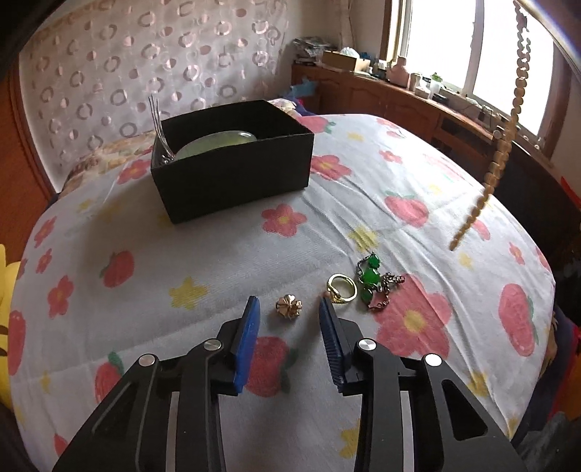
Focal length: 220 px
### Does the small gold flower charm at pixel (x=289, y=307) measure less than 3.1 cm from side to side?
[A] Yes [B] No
A

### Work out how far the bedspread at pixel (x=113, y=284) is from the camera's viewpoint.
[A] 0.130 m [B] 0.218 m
A

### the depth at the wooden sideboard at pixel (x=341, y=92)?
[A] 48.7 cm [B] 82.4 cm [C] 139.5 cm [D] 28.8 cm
C

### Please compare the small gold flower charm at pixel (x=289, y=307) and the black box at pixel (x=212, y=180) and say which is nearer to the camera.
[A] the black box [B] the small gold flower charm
B

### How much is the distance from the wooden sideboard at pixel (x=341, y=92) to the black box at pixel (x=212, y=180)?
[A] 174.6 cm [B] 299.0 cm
A

